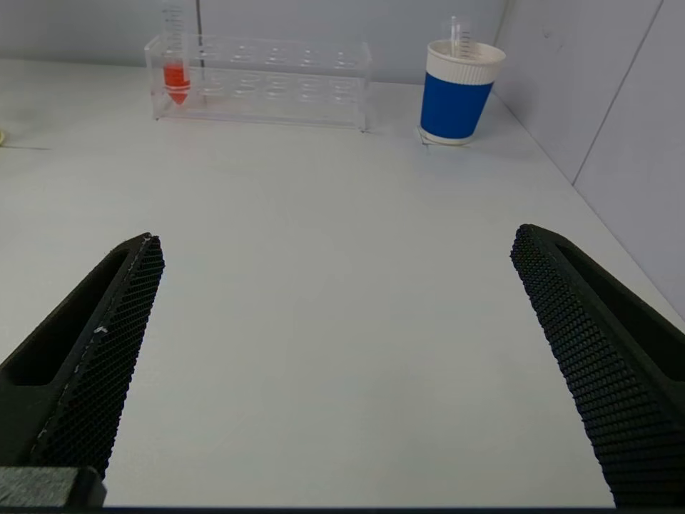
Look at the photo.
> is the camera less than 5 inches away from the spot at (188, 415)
no
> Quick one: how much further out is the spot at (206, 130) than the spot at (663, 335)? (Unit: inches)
15.7 inches
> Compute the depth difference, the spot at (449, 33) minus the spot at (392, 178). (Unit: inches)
8.1 inches
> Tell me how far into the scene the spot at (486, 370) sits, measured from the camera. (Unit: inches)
10.9 inches
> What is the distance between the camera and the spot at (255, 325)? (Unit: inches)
11.1 inches
